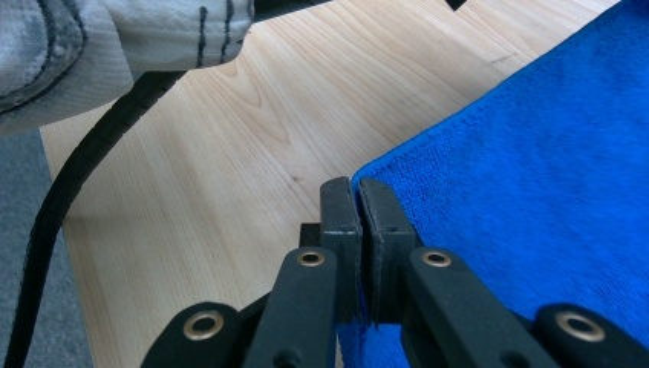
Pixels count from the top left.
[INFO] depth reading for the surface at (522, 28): 29.9 cm.
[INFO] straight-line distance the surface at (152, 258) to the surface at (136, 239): 1.5 cm.
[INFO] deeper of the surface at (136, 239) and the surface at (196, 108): The surface at (196, 108).
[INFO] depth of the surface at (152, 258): 16.4 cm.
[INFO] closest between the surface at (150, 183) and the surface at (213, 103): The surface at (150, 183).
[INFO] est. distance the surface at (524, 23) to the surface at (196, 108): 29.8 cm.
